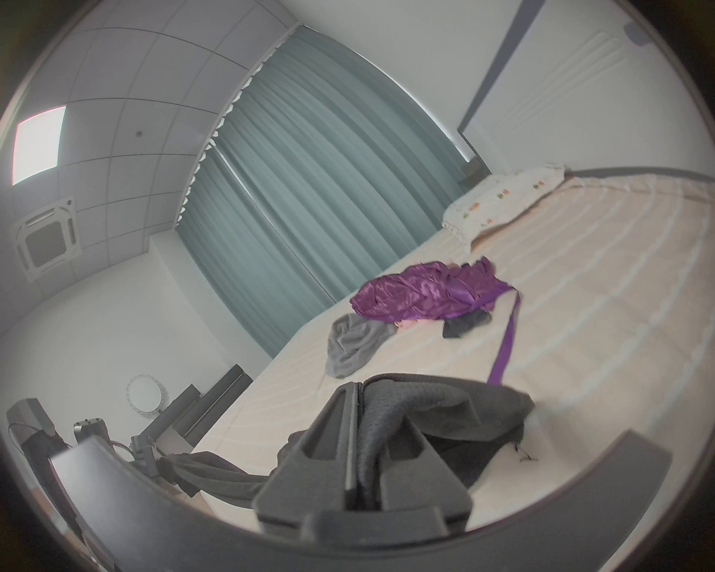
<question>am i right that the point at (452, 334) is further from camera than the point at (186, 260)</question>
<answer>no</answer>
<question>What depth would a depth sensor at the camera report for the point at (485, 336) in feet? Just the number.</question>
<answer>0.9</answer>
<question>How far is the point at (192, 244) away from the point at (227, 179) in feet? Just the number.</question>
<answer>4.3</answer>
<question>camera to the point at (420, 350) distance pls
Report lengths in feet. Just the number.</question>
<answer>1.2</answer>
<question>Roughly how much farther back than the point at (227, 179) is the point at (192, 244) in feet? Just the number.</question>
<answer>1.9</answer>
<question>Tell me if the point at (397, 182) is nearer to the camera than 2.1 ft.</question>
<answer>no</answer>
